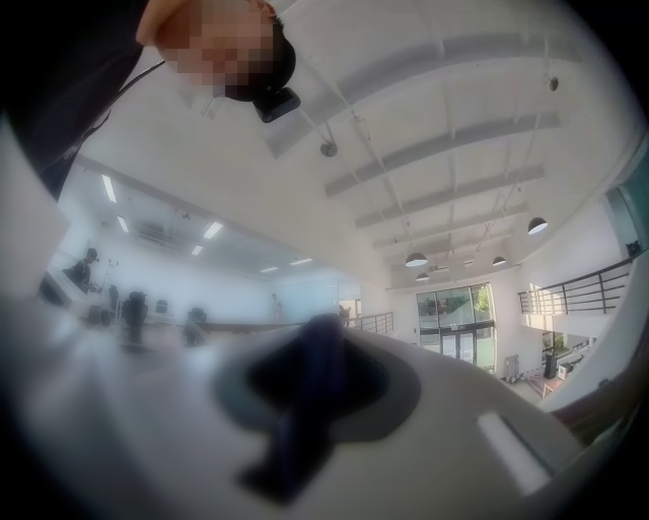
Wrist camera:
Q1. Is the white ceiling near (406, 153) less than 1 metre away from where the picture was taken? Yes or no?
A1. No

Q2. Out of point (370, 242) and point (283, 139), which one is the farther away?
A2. Point (370, 242)

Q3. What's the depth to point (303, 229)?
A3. 2.64 metres

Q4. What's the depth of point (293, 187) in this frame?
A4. 2.56 metres

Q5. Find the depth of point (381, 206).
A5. 3.76 metres

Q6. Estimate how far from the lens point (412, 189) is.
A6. 3.09 metres

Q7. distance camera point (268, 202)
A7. 2.09 metres

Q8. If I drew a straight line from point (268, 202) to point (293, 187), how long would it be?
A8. 0.69 metres

